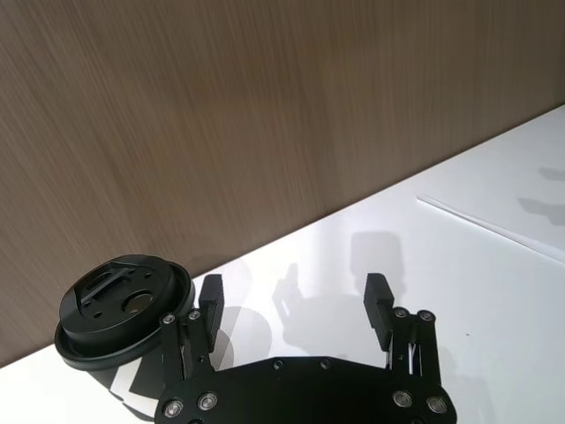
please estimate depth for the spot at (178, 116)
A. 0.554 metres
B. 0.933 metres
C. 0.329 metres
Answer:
C.
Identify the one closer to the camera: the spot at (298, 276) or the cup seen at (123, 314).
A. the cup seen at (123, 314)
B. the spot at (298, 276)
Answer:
A.
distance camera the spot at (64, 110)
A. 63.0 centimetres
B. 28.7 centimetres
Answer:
B.
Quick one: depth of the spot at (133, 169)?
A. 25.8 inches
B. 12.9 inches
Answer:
B.
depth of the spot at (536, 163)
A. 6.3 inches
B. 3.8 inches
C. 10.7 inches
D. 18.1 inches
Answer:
D.
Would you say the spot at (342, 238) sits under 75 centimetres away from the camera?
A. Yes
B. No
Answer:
A.
